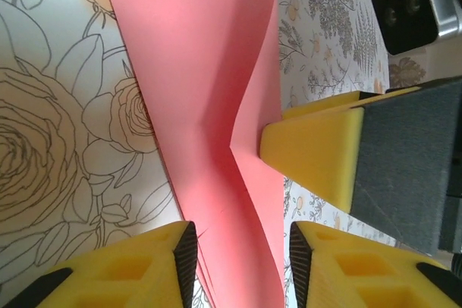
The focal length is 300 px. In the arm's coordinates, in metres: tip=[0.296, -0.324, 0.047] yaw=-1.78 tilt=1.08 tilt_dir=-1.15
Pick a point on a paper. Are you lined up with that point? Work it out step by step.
Paper: at (198, 80)
Going straight down, the gripper lands at: (177, 223)
Gap right in the image ≈ 0.005 m
Gap up in the image ≈ 0.054 m
Image right, in the arm's axes = (cos(yaw), sin(yaw)) = (cos(-1.78), sin(-1.78)) = (-0.208, -0.978)
Image up, in the arm's axes = (-sin(yaw), cos(yaw)) = (0.978, -0.208)
Move = gap right × image right + gap up × image up = 0.005 × (-0.208, -0.978) + 0.054 × (0.978, -0.208) = (0.052, -0.016) m
Goal = tip + move = (0.296, -0.324) + (0.052, -0.016) = (0.348, -0.340) m
Length of the move = √(0.052² + (-0.016)²) = 0.054 m
Lined up (within 0.02 m)? 0.054 ≥ 0.02, so no
